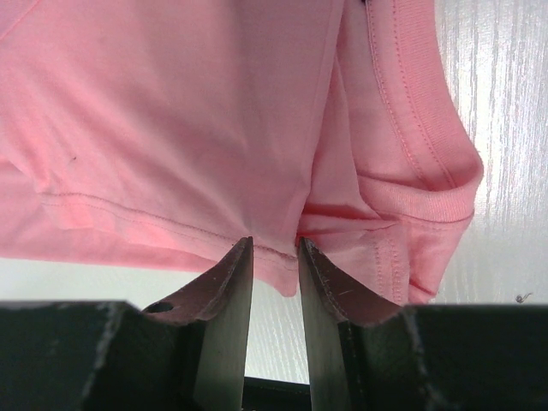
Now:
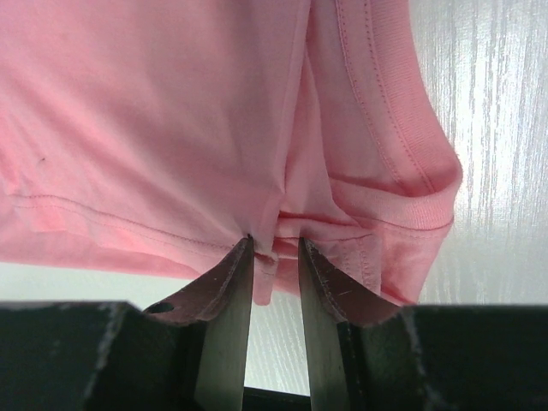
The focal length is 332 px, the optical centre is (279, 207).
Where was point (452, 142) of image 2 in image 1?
[473, 140]
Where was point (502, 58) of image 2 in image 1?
[521, 61]
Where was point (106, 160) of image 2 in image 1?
[138, 158]
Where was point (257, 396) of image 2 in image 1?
[274, 389]
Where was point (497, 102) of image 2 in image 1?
[516, 102]
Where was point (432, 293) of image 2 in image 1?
[451, 283]
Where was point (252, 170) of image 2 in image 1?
[281, 167]
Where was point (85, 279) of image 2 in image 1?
[108, 275]
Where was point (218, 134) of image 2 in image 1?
[249, 132]
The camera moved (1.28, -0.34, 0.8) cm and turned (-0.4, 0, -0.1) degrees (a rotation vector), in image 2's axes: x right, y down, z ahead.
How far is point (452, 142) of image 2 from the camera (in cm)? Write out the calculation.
Same point in image 1: (473, 140)
Lens distortion: small
Without the rotation = (473, 140) rotated by (0.4, 0, 0.1) degrees = (473, 138)
Parallax in x = 473 - 452 = 21 px
Pixels from centre = 473 - 279 = 194 px
Depth = (focal length * move right - pixels from centre * move ahead) / parallax = (332 * 1.28 - 194 * 0.8) / 21 = (424.96 - 155.2) / 21 = 269.76 / 21 = 12.8 cm
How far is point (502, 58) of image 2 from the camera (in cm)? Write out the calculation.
Same point in image 1: (521, 61)
Lens distortion: small
Without the rotation = (521, 61) rotated by (0.4, 0, 0.1) degrees = (522, 59)
Parallax in x = 522 - 502 = 20 px
Pixels from centre = 522 - 279 = 243 px
Depth = (focal length * move right - pixels from centre * move ahead) / parallax = (332 * 1.28 - 243 * 0.8) / 20 = (424.96 - 194.4) / 20 = 230.56 / 20 = 11.5 cm
